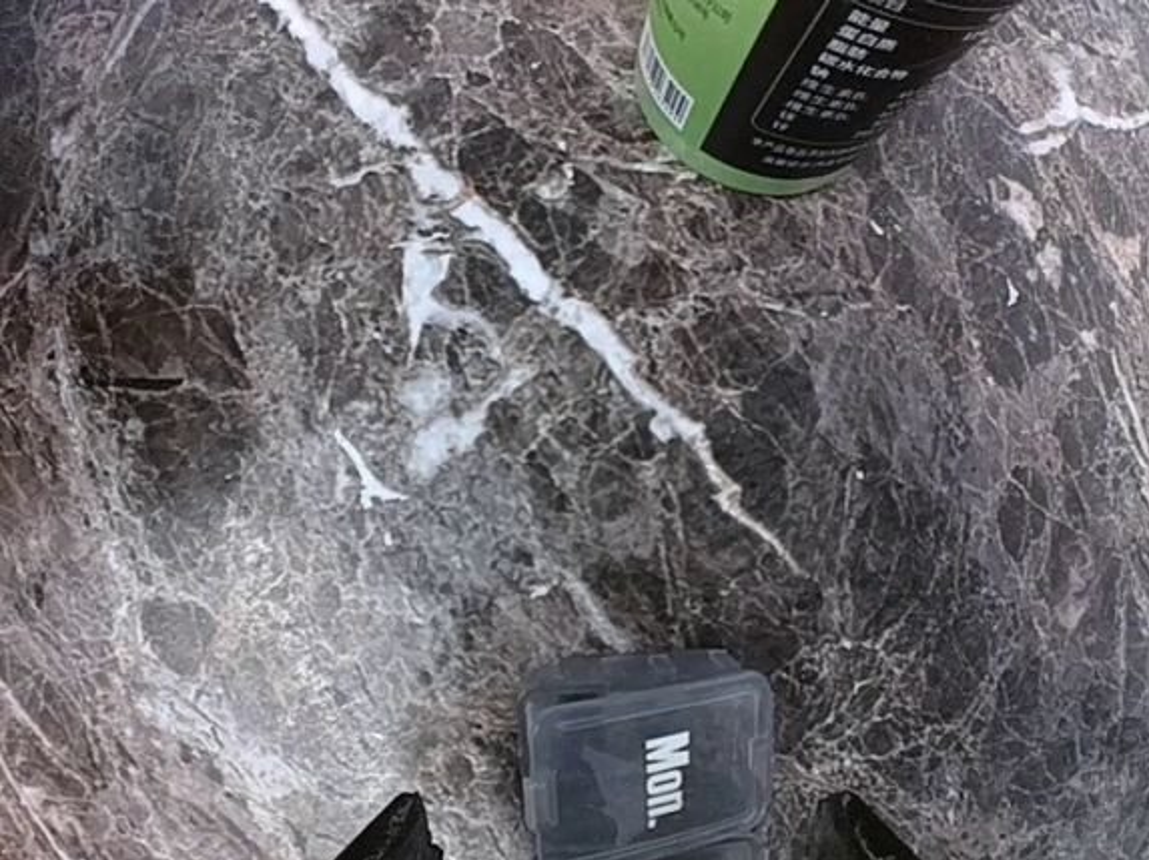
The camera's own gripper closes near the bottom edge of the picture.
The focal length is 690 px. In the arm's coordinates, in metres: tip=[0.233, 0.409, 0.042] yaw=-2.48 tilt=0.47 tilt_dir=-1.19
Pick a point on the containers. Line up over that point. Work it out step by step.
Containers: at (648, 772)
Spot straight below the gripper: (625, 831)
Error right in the image ≈ 0.003 m
Error up in the image ≈ 0.010 m
Image right, in the arm's axes = (cos(yaw), sin(yaw)) = (cos(-2.48), sin(-2.48)) = (-0.789, -0.614)
Image up, in the arm's axes = (-sin(yaw), cos(yaw)) = (0.614, -0.789)
Move = error right × image right + error up × image up = 0.003 × (-0.789, -0.614) + 0.010 × (0.614, -0.789) = (0.004, -0.010) m
Target = tip + move = (0.233, 0.409) + (0.004, -0.010) = (0.237, 0.399) m
Length of the move = √(0.004² + (-0.010)²) = 0.011 m
Lined up to begin with (within 0.02 m)? 0.011 < 0.02, so yes
